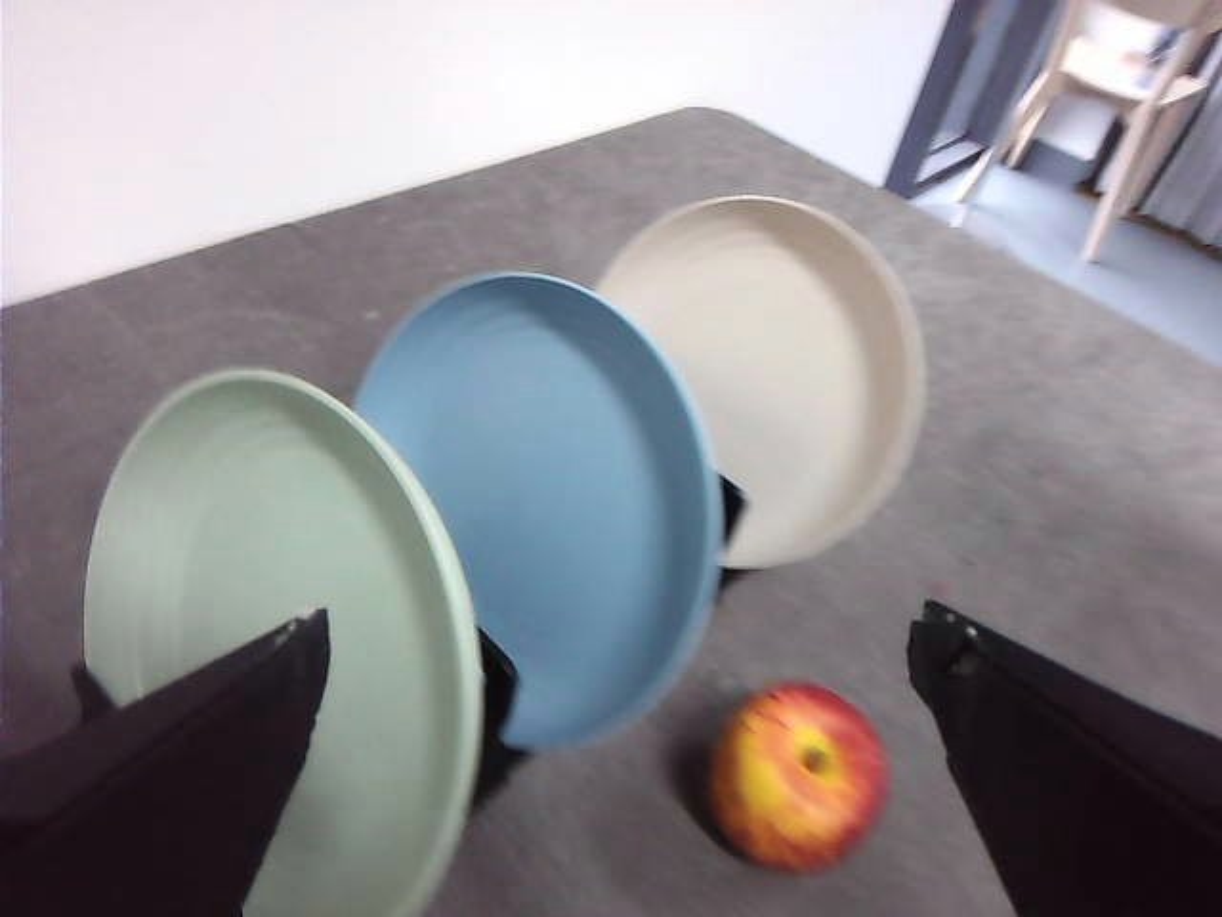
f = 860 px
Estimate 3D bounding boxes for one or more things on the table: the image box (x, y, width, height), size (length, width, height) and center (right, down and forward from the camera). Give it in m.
1. red yellow apple: [710, 682, 178, 189]; [0.065, 0.064, 0.069]; [0.076, 0.147, 0.378] m

